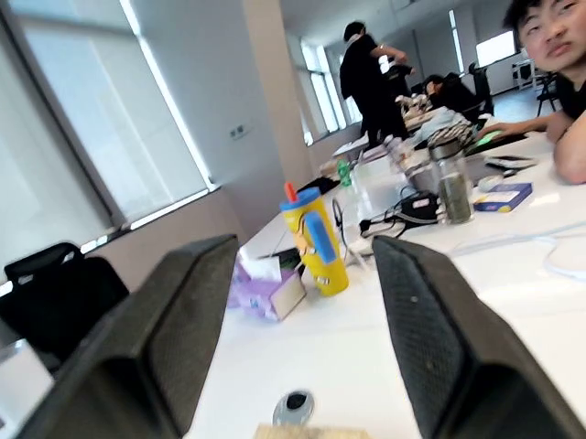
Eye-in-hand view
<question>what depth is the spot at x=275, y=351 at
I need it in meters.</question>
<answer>0.474 meters</answer>
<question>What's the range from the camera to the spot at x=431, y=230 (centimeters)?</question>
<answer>65.9 centimeters</answer>
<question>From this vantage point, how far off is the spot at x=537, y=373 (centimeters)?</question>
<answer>4.8 centimeters</answer>
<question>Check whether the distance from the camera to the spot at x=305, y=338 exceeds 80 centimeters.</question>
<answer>no</answer>
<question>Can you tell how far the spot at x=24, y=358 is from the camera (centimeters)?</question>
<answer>47.0 centimeters</answer>
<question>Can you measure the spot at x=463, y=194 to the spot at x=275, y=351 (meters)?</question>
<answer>0.511 meters</answer>
